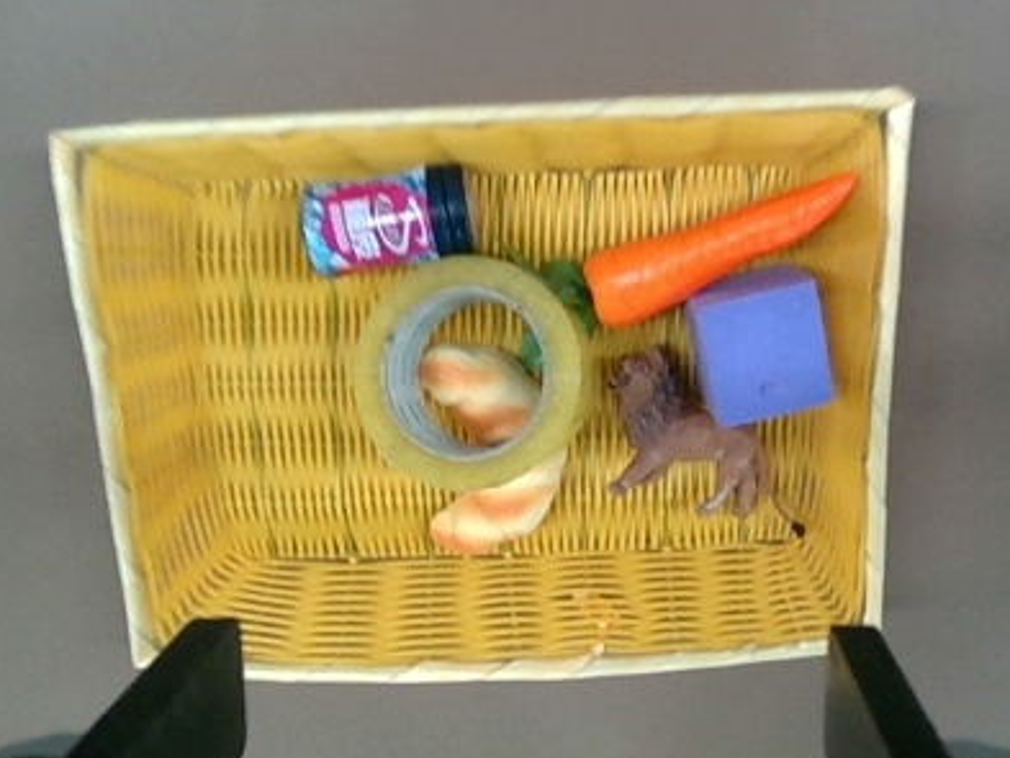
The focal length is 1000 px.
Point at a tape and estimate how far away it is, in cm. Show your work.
Location: (381, 379)
Endpoints: (365, 423), (574, 318)
Span in the image = √((574 - 365)² + (423 - 318)²) = 234 px
Real span ≈ 11.3 cm
Distance from the camera = focal length × real span / span in the image = 1000 × 11.3 / 234 = 48.3 cm
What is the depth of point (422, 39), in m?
0.50
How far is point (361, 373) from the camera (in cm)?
47.8
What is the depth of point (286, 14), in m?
0.50
